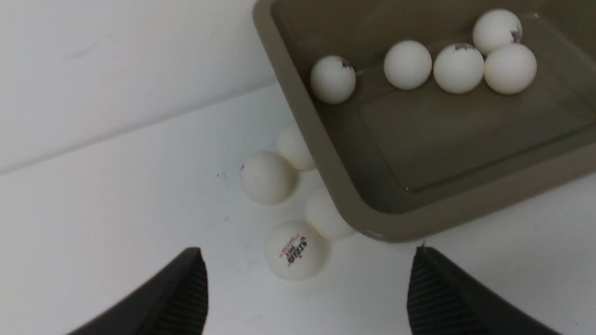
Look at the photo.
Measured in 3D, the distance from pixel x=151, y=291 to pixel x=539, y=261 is 284 mm.
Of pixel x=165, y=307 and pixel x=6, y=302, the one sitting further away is pixel x=6, y=302.
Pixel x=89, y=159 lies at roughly 385 mm from the camera.
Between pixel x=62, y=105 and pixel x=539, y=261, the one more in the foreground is pixel x=539, y=261.
